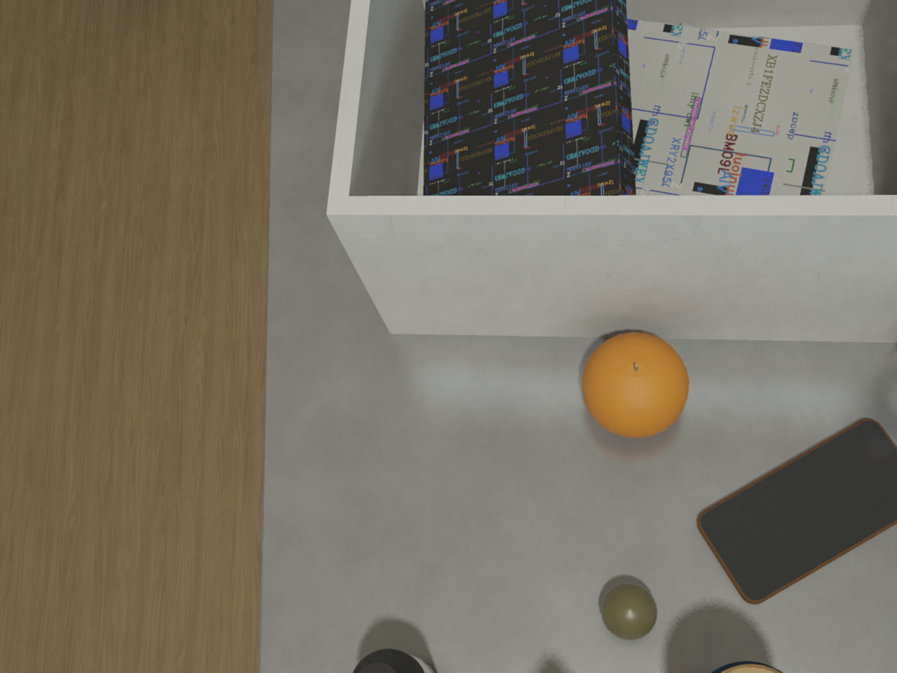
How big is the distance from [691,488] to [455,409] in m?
0.19

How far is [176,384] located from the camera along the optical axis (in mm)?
1751

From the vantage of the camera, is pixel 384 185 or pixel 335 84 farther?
pixel 335 84

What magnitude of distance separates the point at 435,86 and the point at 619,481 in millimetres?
332

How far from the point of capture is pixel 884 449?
0.80 metres

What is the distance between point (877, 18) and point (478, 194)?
370 mm

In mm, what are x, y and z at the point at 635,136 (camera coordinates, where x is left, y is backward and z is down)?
(-136, -797, -146)

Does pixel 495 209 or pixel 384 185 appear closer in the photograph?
pixel 495 209

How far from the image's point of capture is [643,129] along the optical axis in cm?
79.8

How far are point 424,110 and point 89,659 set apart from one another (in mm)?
1143

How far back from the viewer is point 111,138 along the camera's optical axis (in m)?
1.93

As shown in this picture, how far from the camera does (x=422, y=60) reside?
94.8cm

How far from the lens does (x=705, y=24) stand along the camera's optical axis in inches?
37.21

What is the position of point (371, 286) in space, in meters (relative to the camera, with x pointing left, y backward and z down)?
(0.056, -0.802, -0.037)

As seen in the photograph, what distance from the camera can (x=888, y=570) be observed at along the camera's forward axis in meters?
0.78

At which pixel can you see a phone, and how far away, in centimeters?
[805, 512], 79.5 centimeters

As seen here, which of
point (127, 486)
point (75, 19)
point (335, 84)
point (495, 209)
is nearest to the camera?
point (495, 209)

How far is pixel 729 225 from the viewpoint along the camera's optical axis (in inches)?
26.26
